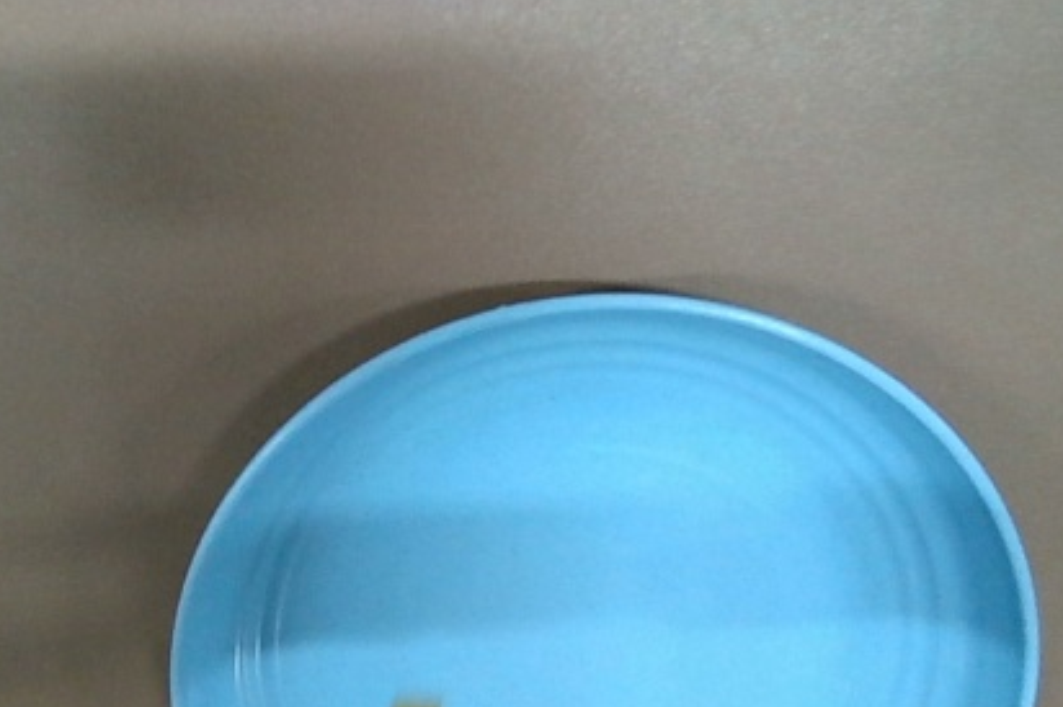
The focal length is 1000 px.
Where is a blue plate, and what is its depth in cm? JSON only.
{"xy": [692, 571], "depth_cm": 23.7}
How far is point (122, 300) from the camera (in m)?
0.22
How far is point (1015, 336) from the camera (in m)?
0.22
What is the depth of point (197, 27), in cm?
20.0
